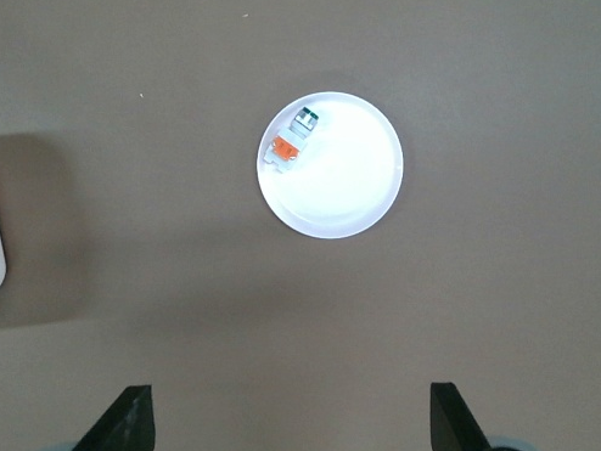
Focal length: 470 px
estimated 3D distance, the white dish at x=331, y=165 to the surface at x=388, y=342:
25 cm
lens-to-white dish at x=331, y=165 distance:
61 cm
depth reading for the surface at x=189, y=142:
62 cm
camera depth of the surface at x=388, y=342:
64 cm
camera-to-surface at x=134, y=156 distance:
62 cm
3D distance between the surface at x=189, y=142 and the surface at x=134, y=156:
7 cm
